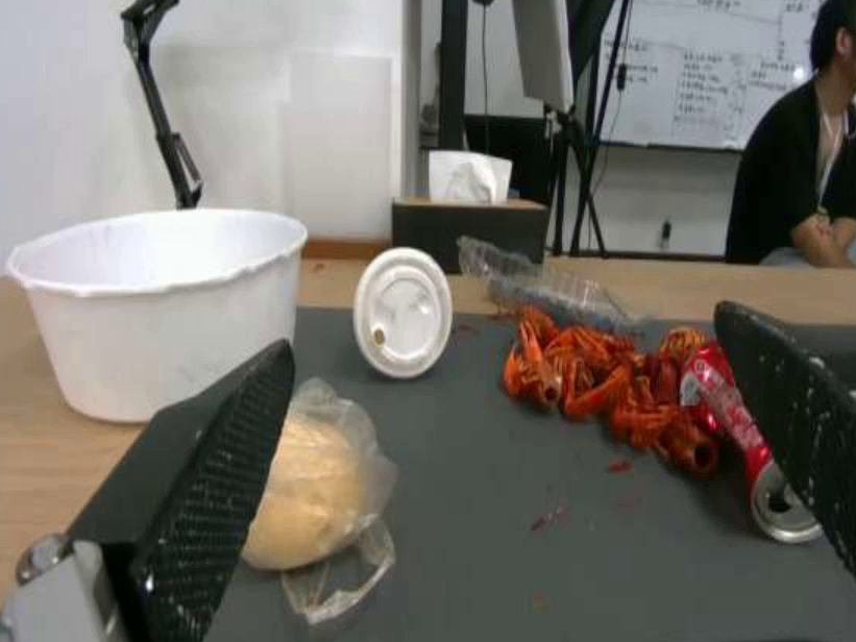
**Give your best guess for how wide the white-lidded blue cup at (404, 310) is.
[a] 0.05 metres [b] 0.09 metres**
b

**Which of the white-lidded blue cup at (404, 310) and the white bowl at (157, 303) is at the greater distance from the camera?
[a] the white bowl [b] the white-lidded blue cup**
b

